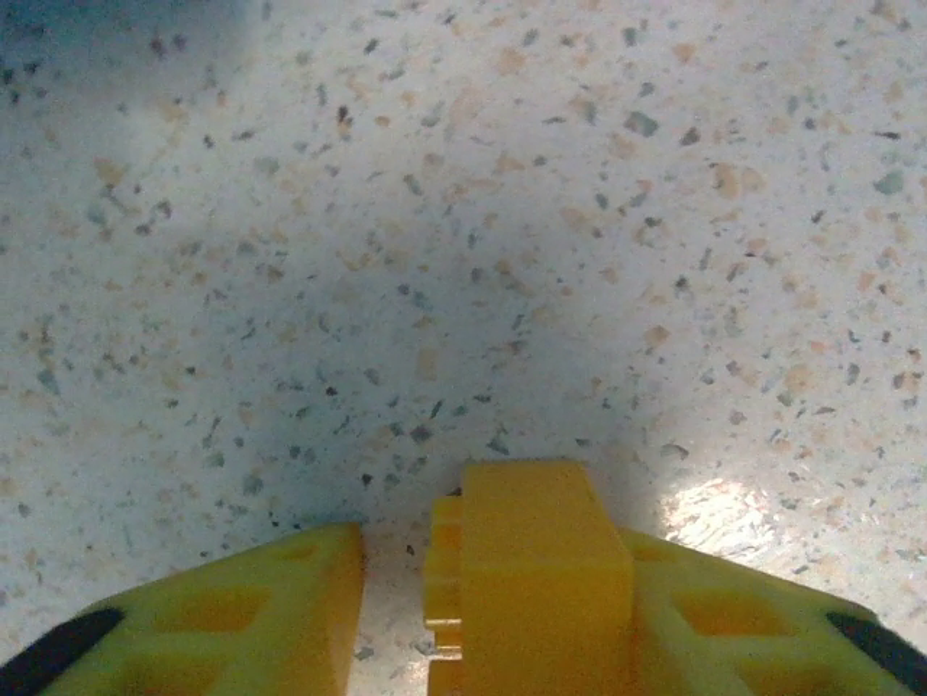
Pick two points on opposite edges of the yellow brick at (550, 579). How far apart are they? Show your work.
True size: about 2.5 cm
Edges: (426, 579), (632, 579)
Size in pixels = 632 - 426 = 206 px
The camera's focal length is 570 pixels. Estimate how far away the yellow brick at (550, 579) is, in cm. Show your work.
Distance from the camera = focal length * true size / size in pixels = 570 * 2.5 / 206 = 6.9 cm
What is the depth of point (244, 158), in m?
0.084
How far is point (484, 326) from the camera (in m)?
0.089
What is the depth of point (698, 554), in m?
0.077
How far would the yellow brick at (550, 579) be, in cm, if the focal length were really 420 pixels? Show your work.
Distance from the camera = focal length * true size / size in pixels = 420 * 2.5 / 206 = 5.1 cm
